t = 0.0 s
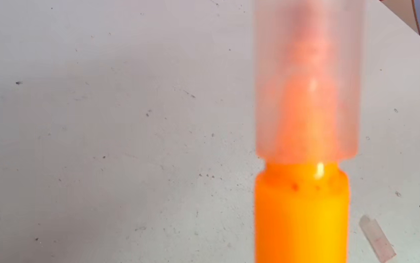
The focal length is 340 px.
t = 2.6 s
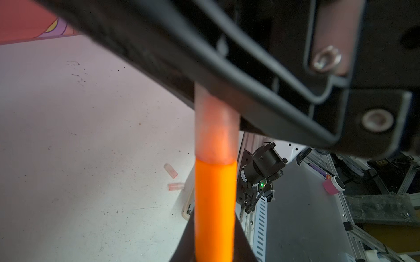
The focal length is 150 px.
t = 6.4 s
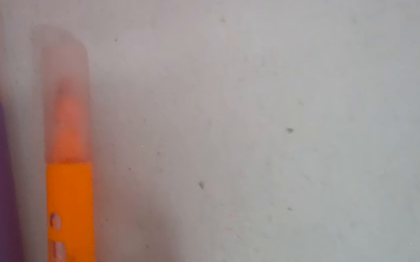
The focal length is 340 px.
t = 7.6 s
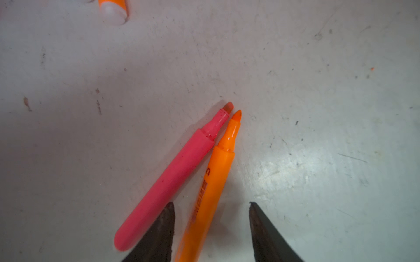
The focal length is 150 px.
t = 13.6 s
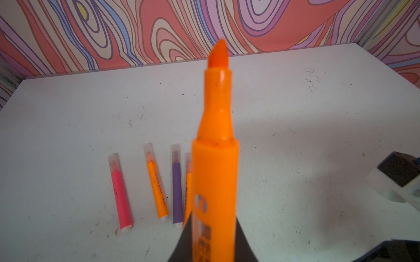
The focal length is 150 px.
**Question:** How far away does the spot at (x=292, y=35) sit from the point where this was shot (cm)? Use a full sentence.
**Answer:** The distance from the camera to the spot at (x=292, y=35) is 52.6 cm.

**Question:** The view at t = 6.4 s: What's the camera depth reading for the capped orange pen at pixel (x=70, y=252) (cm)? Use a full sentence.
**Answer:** The z-distance from the camera to the capped orange pen at pixel (x=70, y=252) is 9.7 cm.

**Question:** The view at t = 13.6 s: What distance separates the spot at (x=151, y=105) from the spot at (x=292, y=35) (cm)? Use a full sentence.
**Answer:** Going straight from the spot at (x=151, y=105) to the spot at (x=292, y=35) covers 53.5 cm.

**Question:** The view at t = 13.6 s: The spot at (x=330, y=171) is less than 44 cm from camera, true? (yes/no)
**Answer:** Yes.

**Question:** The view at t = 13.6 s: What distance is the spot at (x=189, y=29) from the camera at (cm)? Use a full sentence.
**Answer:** The scene depth at the spot at (x=189, y=29) is 44.5 cm.

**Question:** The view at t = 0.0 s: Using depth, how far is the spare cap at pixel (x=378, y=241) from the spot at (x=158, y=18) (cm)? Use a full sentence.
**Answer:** From the spare cap at pixel (x=378, y=241) to the spot at (x=158, y=18) it is 33.6 cm.

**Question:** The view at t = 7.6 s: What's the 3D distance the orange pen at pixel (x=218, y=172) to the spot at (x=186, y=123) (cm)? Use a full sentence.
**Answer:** The actual distance between the orange pen at pixel (x=218, y=172) and the spot at (x=186, y=123) is close to 4.0 cm.

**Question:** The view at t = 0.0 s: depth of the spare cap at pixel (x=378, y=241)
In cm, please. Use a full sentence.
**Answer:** The spare cap at pixel (x=378, y=241) lies at roughly 29.6 cm from the camera.

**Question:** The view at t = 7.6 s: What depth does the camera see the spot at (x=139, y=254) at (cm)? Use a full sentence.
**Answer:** The z-distance from the camera to the spot at (x=139, y=254) is 6.0 cm.

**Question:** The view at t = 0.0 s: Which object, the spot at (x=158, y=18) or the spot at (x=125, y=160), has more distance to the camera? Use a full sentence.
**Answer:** Checking the spot at (x=158, y=18) against the spot at (x=125, y=160), the farther from the camera turns out to be the spot at (x=158, y=18).

